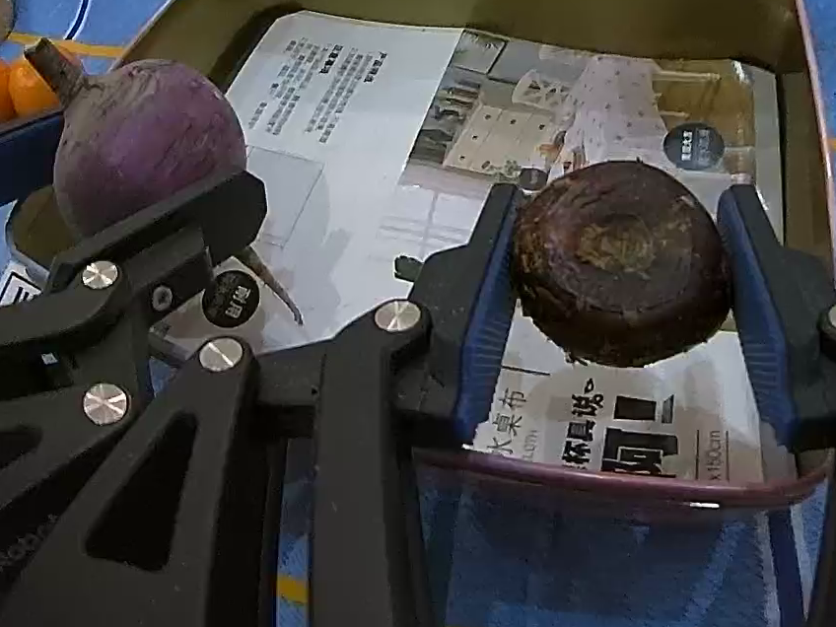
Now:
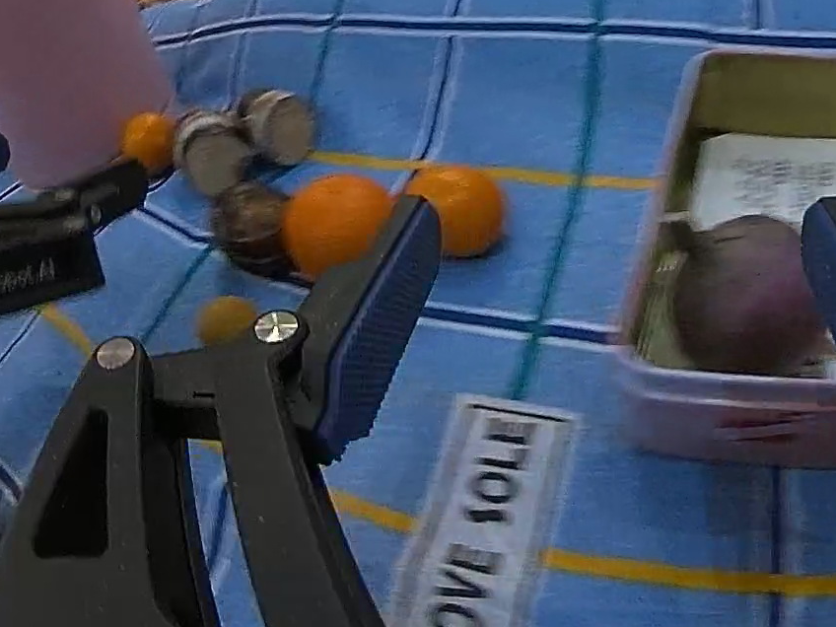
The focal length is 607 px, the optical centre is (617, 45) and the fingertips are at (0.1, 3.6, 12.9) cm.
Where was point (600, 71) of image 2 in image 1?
out of view
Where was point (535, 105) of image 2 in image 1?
out of view
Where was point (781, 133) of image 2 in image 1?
[352, 15]
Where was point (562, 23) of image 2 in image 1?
out of view
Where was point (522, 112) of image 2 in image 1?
out of view
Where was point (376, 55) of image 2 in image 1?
out of view
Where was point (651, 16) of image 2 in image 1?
out of view
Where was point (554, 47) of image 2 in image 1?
out of view
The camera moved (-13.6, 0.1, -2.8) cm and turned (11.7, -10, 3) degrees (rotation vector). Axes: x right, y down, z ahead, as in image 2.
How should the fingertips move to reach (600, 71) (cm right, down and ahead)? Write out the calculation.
Same point in image 1: out of view, so can't triangulate
Depth by eye ≈ 28.9 cm
Right of the camera = (x - centre x) * depth / focal length = (600 - 617) * 28.9 / 607 = -0.8 cm
Down from the camera = (y - centre y) * depth / focal length = (71 - 45) * 28.9 / 607 = 1.2 cm
From the fingertips = (right, down, depth) - fingertips = (-0.8, 1.2, 28.9) - (0.1, 3.6, 12.9) = (-0.9, -2.4, 16.0) cm
Would closing now pinch that exact spot? no
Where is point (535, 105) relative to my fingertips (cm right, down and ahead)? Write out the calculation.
Same point in image 1: out of view, so can't triangulate
Depth by eye ≈ 28.6 cm
Right of the camera = (x - centre x) * depth / focal length = (535 - 617) * 28.6 / 607 = -3.9 cm
Down from the camera = (y - centre y) * depth / focal length = (105 - 45) * 28.6 / 607 = 2.8 cm
From the fingertips = (right, down, depth) - fingertips = (-3.9, 2.8, 28.6) - (0.1, 3.6, 12.9) = (-4.0, -0.8, 15.7) cm
Would closing now pinch that exact spot? no
